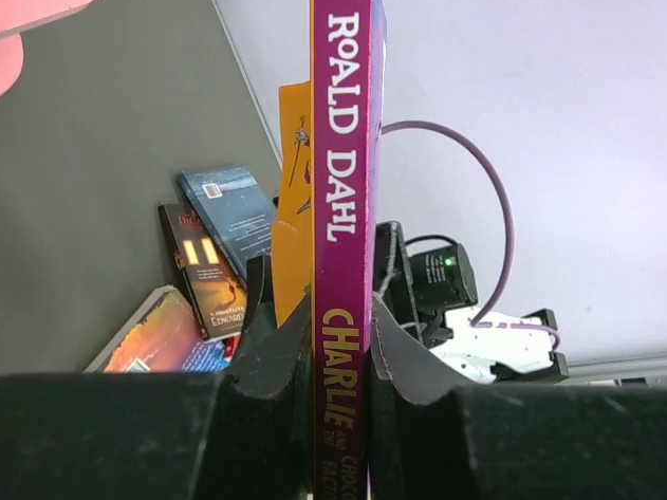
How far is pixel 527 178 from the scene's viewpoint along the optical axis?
74.4cm

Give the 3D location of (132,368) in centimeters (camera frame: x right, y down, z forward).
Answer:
(-22.4, 13.2, 46.1)

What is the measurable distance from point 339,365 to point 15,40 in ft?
1.771

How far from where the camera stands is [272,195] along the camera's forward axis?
0.801 meters

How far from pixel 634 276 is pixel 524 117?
13.68 inches

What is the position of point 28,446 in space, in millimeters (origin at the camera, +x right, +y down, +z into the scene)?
(-23, 15, 31)

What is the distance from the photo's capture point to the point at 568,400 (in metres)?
0.032

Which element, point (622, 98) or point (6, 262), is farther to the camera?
point (622, 98)

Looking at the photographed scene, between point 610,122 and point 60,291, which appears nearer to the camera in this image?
point 60,291

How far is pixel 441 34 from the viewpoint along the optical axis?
0.720 meters

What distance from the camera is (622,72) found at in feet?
2.080

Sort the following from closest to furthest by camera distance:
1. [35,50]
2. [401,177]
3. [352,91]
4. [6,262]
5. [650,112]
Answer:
[352,91]
[6,262]
[35,50]
[650,112]
[401,177]

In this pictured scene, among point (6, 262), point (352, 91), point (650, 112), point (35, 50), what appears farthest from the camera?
point (650, 112)

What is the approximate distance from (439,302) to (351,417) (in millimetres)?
297

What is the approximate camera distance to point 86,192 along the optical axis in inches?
19.24

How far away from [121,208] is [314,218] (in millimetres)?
513

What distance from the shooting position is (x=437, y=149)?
2.600 feet

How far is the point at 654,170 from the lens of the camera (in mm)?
662

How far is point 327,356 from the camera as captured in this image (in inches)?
3.56

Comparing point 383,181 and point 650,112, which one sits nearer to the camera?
point 650,112

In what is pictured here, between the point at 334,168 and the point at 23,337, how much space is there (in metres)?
0.451

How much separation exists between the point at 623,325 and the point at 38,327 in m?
0.912

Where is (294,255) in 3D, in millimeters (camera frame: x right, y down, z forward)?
(-15, 2, 162)
